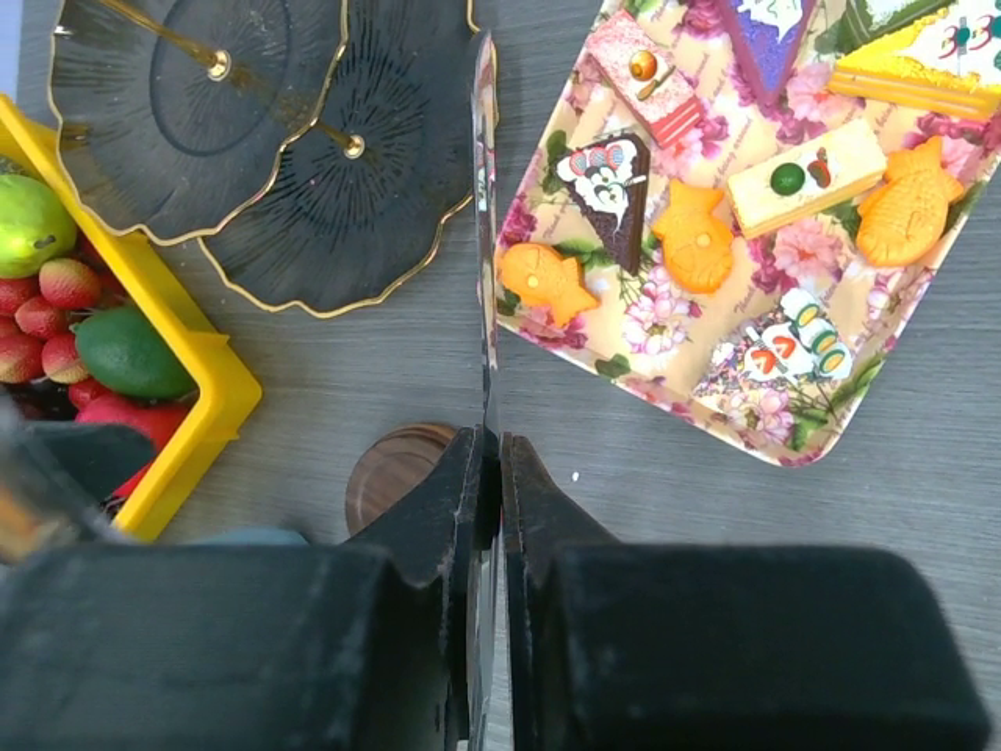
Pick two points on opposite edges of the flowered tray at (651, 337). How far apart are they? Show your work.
True size ≈ 21.4 cm
Edges: (557, 104), (923, 293)
Apparent size = √((923 − 557)² + (293 − 104)²) = 412 px
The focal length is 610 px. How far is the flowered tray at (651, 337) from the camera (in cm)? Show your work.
Distance = focal length × true size ÷ apparent size = 610 × 21.4 ÷ 412 = 31.7 cm
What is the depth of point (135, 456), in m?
0.200
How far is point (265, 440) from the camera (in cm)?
45.0
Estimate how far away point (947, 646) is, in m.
0.031
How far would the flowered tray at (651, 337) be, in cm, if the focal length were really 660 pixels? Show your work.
Distance = focal length × true size ÷ apparent size = 660 × 21.4 ÷ 412 = 34.3 cm
